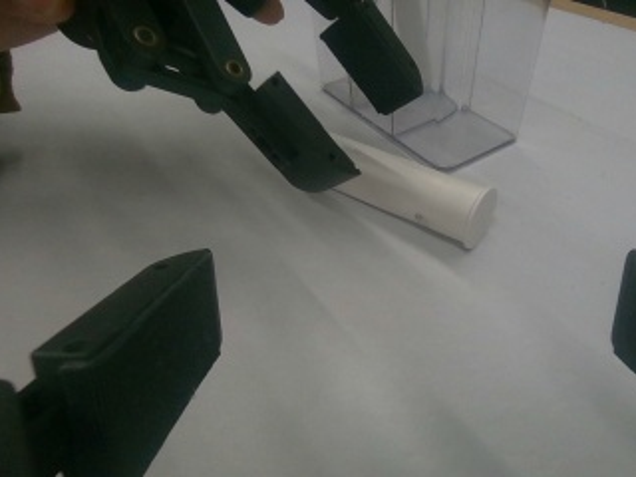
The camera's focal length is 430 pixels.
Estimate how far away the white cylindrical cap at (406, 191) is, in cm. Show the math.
Actual size ≈ 2.3 cm
Opposite edges: (399, 214), (416, 163)
Apparent size = √((416 − 399)² + (214 − 163)²) = 54 px
Distance = focal length × actual size / apparent size = 430 × 2.3 / 54 = 18.3 cm
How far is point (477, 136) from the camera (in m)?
0.22
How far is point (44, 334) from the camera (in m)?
0.15
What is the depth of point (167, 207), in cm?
20.5
